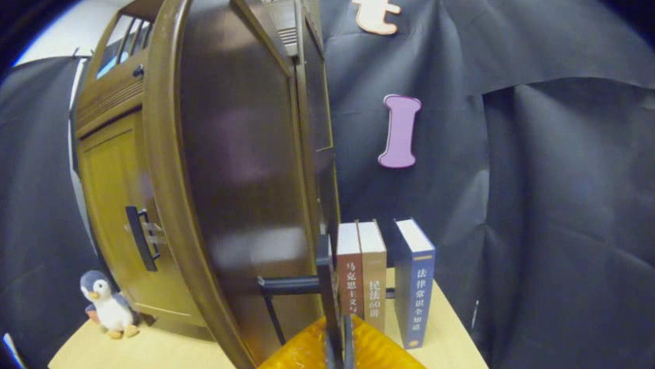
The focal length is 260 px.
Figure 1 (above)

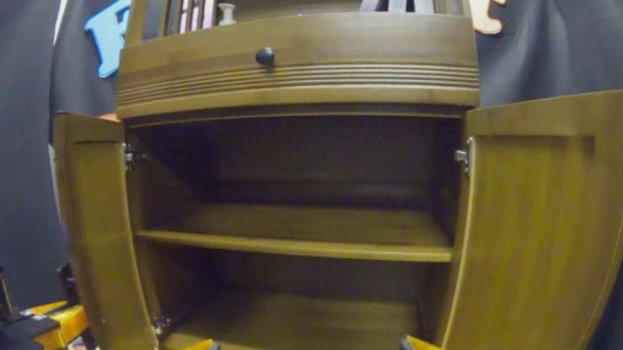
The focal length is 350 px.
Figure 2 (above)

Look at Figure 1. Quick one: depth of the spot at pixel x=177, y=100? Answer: 0.072 m
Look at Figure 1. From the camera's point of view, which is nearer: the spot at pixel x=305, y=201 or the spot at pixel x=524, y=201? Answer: the spot at pixel x=305, y=201
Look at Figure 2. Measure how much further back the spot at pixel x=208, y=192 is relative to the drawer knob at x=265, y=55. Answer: 0.394 m
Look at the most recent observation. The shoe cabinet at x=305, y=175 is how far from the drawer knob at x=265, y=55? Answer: 0.439 m
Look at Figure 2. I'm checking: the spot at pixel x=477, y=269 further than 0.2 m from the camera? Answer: yes
